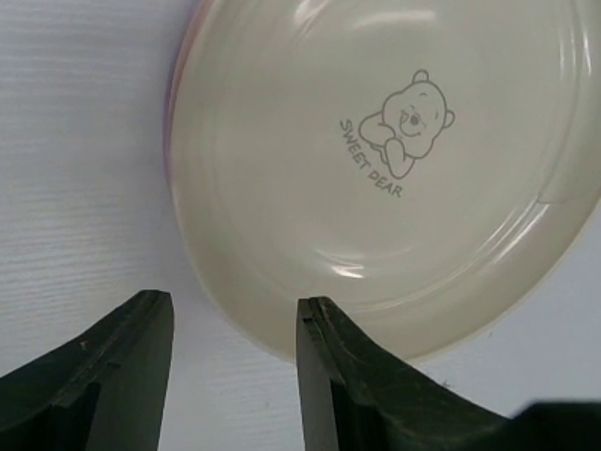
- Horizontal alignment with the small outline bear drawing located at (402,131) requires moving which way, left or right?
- Right.
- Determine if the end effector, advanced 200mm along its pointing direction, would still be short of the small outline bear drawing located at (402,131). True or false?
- False.
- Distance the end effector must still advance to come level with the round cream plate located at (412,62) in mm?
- 118mm.
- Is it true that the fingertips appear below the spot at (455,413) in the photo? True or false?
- False.
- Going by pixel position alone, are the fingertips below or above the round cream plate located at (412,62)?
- Below.
